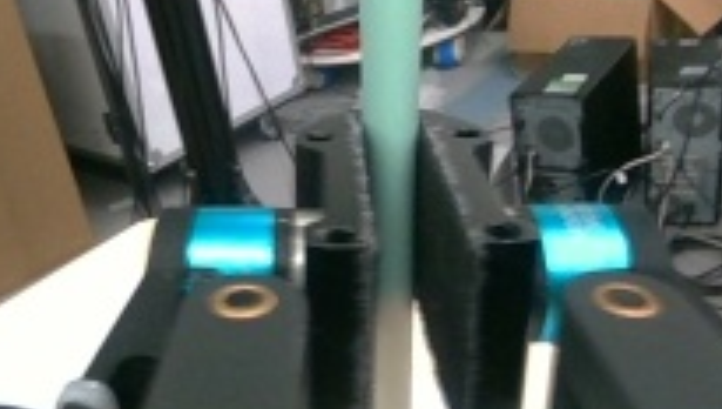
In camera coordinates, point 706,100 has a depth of 5 ft.
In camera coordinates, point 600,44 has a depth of 6 ft.
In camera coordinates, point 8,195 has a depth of 6 ft.
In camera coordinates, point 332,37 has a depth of 10 ft.
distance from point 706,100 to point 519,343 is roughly 6 ft
